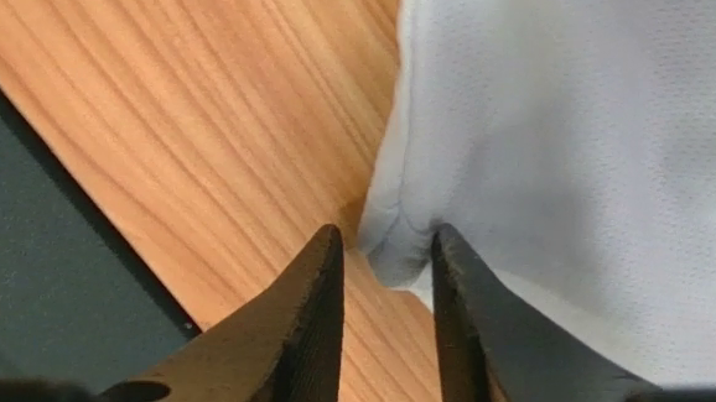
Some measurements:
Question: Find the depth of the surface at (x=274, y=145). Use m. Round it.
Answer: Around 0.15 m

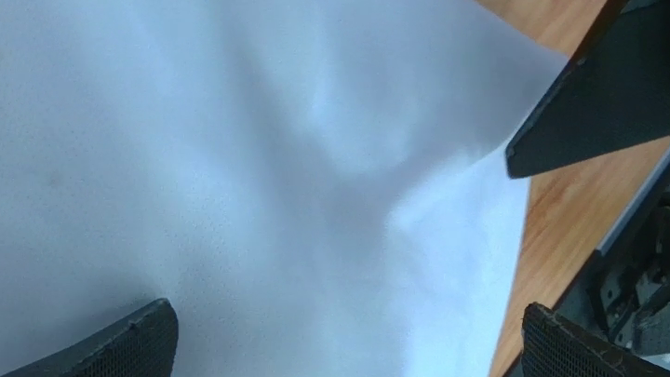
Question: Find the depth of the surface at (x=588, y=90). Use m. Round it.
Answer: Around 0.21 m

